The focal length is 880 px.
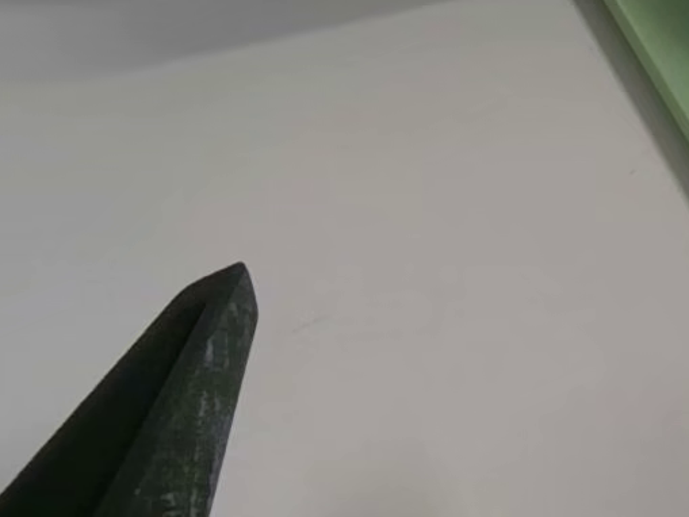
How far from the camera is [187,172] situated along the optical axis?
1.056 ft

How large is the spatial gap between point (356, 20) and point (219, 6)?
55 mm

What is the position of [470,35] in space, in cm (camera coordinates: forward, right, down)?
(34.8, 5.1, -8.8)

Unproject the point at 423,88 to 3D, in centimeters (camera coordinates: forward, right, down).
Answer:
(33.5, 3.1, -6.4)

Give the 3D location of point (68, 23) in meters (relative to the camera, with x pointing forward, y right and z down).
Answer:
(0.370, -0.104, -0.090)

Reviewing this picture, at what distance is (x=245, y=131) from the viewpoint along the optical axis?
1.083 ft

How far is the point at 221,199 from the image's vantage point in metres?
0.314

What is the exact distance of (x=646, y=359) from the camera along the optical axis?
0.262m

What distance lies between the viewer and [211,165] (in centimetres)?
32.3

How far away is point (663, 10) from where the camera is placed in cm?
34.4

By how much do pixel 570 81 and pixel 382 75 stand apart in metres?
0.072

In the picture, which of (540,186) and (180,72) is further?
(180,72)

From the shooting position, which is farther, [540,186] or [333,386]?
[540,186]

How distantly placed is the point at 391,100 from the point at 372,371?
0.112 metres

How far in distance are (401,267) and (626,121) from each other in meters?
0.105

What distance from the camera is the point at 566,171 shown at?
307 mm

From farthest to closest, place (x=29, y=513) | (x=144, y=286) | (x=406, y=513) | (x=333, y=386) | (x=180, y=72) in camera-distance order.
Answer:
(x=180, y=72) > (x=144, y=286) > (x=333, y=386) > (x=406, y=513) > (x=29, y=513)

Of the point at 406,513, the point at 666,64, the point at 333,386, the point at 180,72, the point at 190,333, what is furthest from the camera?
the point at 180,72

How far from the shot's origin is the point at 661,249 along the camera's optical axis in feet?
0.933

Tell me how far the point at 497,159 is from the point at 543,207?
0.027m

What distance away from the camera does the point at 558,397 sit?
0.849 ft

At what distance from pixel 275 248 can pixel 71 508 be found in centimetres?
21.9

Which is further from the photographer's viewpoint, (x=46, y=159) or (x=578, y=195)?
(x=46, y=159)
